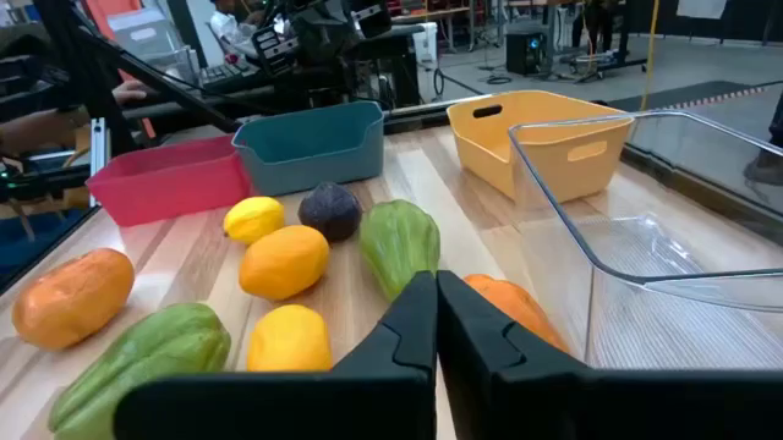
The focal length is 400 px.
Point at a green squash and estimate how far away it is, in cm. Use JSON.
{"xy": [398, 230], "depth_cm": 32.9}
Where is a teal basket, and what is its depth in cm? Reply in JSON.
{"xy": [284, 146], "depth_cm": 63.0}
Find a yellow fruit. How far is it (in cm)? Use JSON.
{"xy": [289, 337], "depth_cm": 23.8}
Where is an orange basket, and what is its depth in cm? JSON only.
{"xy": [571, 150], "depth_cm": 38.8}
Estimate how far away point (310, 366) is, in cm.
22.7
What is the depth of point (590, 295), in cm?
18.9
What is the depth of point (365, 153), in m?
0.530
